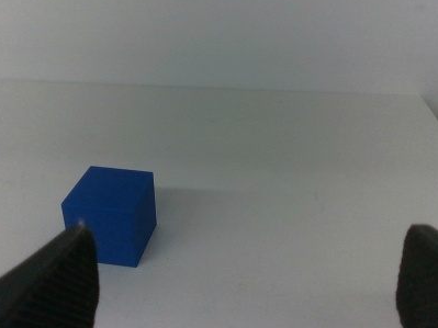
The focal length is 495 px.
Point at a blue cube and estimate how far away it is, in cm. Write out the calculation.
Position in the image: (110, 215)
Endpoints: (104, 263), (113, 168)
Size in the image = sqrt((113 - 104)^2 + (263 - 168)^2) = 95 px
True size: about 7.0 cm
Distance from the camera = focal length * true size / size in the image = 495 * 7.0 / 95 = 36.5 cm
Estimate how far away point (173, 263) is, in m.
0.360
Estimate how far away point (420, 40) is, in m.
0.598
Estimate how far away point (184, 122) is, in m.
0.566
